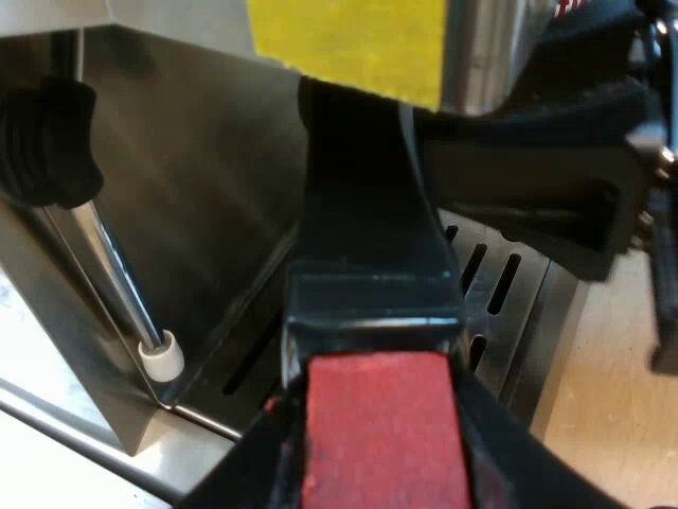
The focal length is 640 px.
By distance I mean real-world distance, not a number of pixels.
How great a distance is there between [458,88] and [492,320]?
198mm

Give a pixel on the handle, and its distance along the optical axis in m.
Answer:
(371, 244), 0.100 m

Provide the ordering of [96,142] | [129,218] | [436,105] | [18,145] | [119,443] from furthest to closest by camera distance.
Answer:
[119,443] → [129,218] → [96,142] → [18,145] → [436,105]

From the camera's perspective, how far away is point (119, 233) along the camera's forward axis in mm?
188

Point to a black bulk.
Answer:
(551, 180)

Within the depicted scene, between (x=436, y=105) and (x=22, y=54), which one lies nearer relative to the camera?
(x=436, y=105)

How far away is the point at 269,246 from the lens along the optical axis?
28.3 cm

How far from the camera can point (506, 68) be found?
76 millimetres

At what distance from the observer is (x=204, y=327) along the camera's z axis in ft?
0.825

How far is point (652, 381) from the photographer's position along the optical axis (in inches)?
12.11

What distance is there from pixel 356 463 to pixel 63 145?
0.106 m

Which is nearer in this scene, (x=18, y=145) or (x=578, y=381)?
(x=18, y=145)

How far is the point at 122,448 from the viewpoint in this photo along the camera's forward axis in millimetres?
230

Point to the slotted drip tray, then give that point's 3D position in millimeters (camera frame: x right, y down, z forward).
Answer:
[498,276], at (66, 3, 281)

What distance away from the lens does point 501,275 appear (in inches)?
11.10

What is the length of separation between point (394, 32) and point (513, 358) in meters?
0.198

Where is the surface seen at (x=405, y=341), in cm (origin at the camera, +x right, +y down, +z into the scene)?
(0.8, 1.0, 9.1)

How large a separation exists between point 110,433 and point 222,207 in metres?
0.089

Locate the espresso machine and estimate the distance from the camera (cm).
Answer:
(201,191), 22.1 cm

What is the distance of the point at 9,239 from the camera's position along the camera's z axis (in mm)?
161

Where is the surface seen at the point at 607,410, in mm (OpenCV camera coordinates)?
(120, 65, 298)
